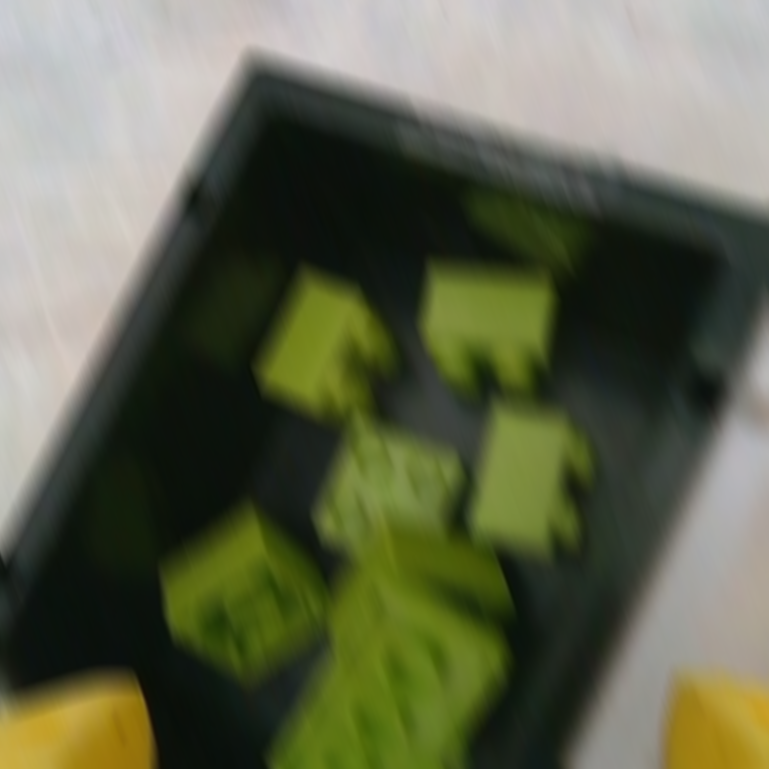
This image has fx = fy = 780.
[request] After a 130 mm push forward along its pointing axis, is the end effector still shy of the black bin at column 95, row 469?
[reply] Nope
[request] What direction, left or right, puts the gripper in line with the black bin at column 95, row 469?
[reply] Left
